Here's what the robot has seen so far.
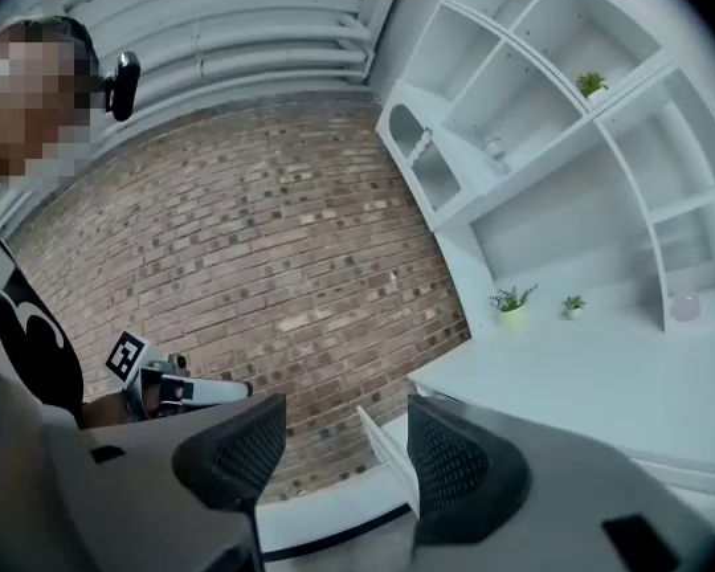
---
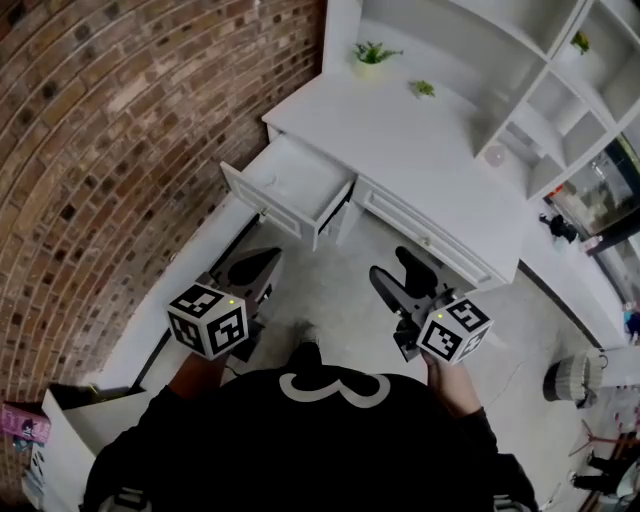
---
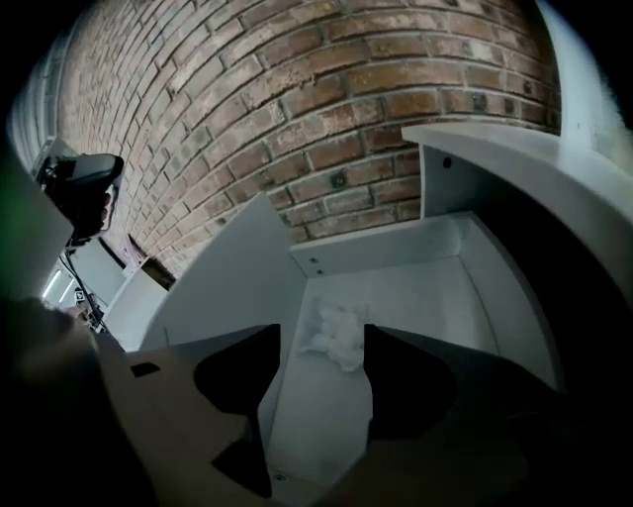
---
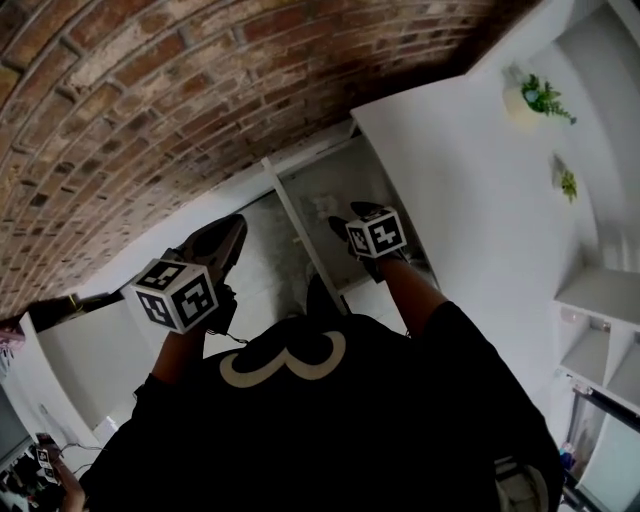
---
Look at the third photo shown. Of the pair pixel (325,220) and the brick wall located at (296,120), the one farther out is pixel (325,220).
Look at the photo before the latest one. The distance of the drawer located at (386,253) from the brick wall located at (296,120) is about 29.4cm.
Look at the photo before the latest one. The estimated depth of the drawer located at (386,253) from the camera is 22.0cm.
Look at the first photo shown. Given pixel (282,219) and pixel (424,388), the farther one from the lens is pixel (282,219).
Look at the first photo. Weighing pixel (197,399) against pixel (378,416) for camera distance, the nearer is pixel (197,399).
